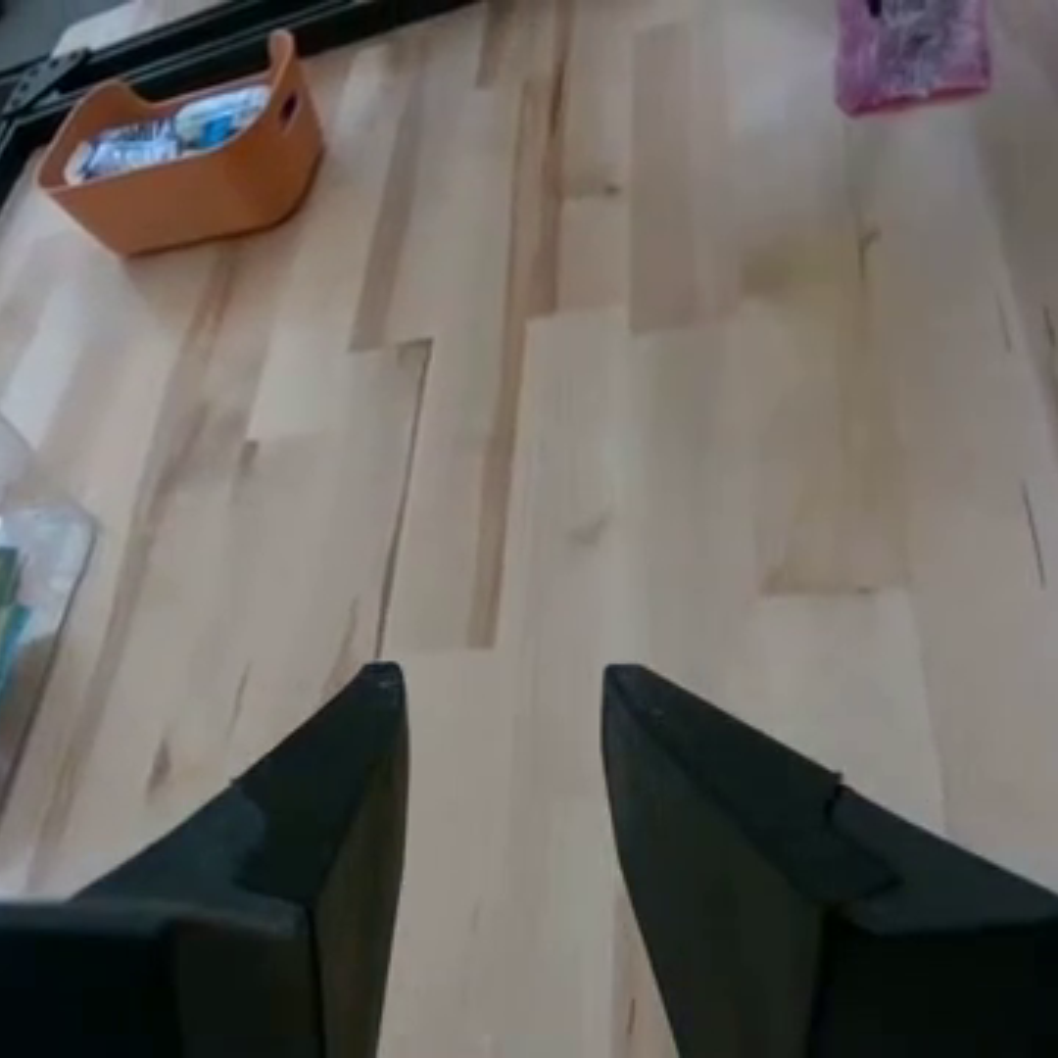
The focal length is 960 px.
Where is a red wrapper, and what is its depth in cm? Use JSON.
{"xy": [918, 54], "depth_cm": 40.4}
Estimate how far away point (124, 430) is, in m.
0.48
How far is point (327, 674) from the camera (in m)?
0.35
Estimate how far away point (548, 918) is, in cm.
27.4
